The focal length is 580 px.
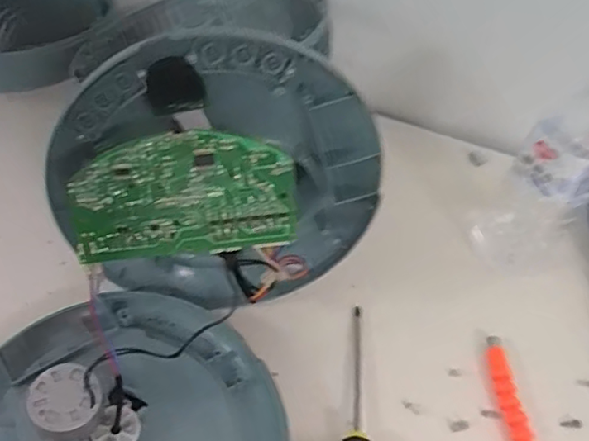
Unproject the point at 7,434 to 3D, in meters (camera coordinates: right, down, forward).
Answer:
(-0.200, 0.150, 0.383)

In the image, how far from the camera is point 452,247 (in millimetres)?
599

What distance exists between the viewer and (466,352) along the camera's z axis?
0.520m

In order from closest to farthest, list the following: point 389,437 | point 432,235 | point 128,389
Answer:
1. point 128,389
2. point 389,437
3. point 432,235

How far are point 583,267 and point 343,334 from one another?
9.94 inches

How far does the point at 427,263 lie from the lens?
58.0 centimetres

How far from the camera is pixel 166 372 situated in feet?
1.447

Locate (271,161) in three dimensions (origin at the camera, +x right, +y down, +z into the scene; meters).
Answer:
(-0.016, -0.038, 0.376)

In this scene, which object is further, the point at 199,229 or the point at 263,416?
the point at 263,416

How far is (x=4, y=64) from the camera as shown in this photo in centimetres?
62.3

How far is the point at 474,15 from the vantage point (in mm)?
621

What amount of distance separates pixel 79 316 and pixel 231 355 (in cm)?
13.1

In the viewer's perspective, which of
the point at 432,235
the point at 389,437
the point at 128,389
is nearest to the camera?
the point at 128,389

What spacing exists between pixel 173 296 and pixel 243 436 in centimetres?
13.1

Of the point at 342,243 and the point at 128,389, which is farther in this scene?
the point at 342,243

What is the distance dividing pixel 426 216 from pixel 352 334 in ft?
0.552

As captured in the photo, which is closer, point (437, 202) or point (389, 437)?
point (389, 437)

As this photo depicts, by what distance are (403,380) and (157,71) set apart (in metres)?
0.317

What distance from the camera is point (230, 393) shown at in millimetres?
446

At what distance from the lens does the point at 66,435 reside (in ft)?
1.233

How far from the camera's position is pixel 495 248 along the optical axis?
594 millimetres

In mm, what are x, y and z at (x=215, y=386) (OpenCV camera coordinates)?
(-62, 130, 447)

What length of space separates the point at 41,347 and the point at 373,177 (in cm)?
29.8
